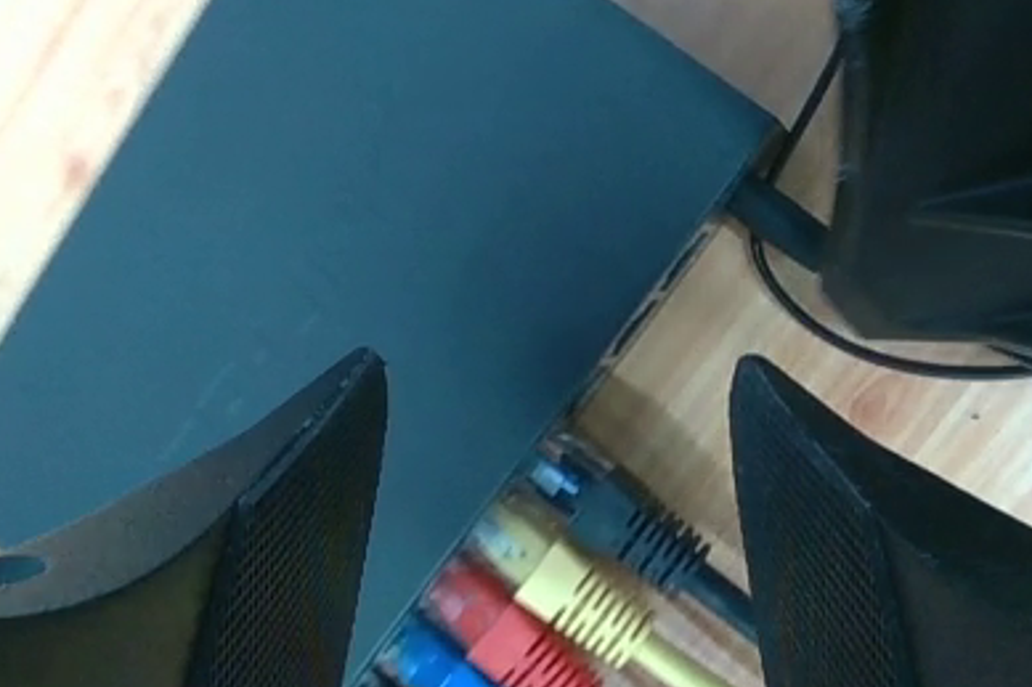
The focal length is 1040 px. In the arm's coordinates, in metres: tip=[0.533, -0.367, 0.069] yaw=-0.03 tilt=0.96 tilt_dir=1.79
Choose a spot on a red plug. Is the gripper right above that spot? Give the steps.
Red plug: pixel (508, 643)
Spot straight below the gripper: (606, 377)
Error right in the image ≈ -0.020 m
Error up in the image ≈ -0.048 m
Image right, in the arm's axes = (cos(yaw), sin(yaw)) = (cos(-0.03), sin(-0.03)) = (1.000, -0.030)
Image up, in the arm's axes = (-sin(yaw), cos(yaw)) = (0.030, 1.000)
Move = error right · image right + error up · image up = -0.020 · (1.000, -0.030) + (-0.048) · (0.030, 1.000) = (-0.021, -0.047) m
New position = tip + move = (0.533, -0.367) + (-0.021, -0.047) = (0.512, -0.414) m
Distance to move = √((-0.021)² + (-0.047)²) = 0.051 m
Lined up (within 0.02 m)? 0.051 ≥ 0.02, so no
